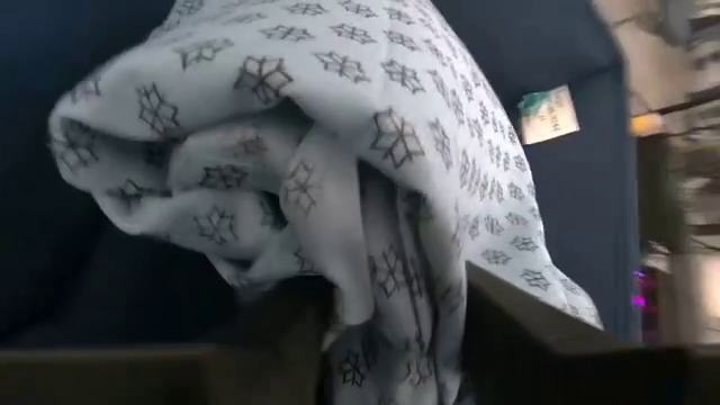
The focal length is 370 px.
Point (362, 61) is how far from the camera in cm?
Answer: approximately 7.4cm
Give me the depth of point (410, 171). Report lengths in cm.
Answer: approximately 7.1cm
Check whether point (420, 17) lies at a greater depth than point (248, 47).
Answer: yes
